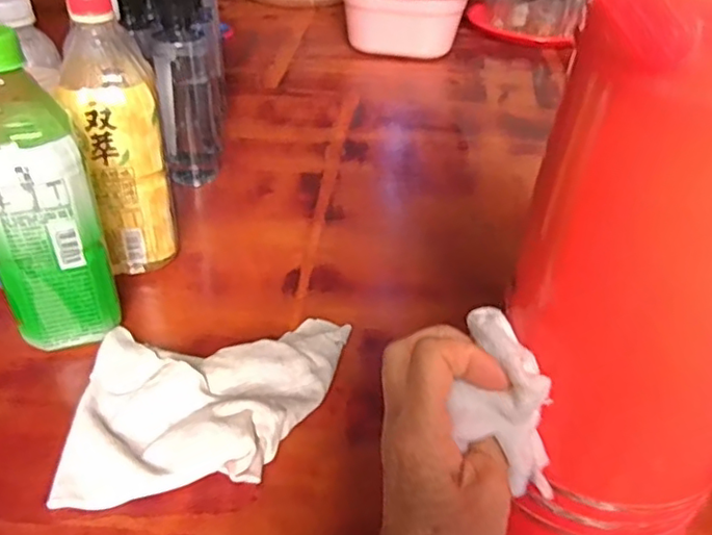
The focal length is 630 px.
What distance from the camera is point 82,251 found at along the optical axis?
438 millimetres

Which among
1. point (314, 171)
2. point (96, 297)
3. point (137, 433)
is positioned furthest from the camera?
point (314, 171)

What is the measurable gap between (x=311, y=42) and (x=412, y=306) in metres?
0.809

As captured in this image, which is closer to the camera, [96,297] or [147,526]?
[147,526]

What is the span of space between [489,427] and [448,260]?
1.023 ft

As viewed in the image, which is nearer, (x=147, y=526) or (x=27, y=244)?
(x=147, y=526)

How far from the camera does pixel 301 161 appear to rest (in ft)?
2.479

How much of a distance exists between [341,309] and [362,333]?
1.34 inches

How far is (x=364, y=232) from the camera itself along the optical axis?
64.1 centimetres

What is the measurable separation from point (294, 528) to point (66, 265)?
24.1 cm

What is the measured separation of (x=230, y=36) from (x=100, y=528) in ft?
3.298

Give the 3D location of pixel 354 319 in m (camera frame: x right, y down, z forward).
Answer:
(-0.002, 0.045, 0.529)

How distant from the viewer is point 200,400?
41.8 centimetres

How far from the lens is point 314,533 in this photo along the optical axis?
363mm

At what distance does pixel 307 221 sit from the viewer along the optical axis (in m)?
0.655

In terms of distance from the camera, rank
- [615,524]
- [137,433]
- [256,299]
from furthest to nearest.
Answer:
[256,299], [137,433], [615,524]

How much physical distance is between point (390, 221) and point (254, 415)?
31.3cm

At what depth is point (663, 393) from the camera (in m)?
0.283

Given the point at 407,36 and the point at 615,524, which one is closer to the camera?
the point at 615,524

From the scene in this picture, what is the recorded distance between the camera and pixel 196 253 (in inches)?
23.86

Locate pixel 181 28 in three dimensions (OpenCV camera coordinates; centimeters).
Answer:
(-17.1, -22.5, 63.7)

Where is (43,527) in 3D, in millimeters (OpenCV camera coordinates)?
(-187, 154, 350)

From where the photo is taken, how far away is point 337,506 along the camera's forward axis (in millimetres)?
380
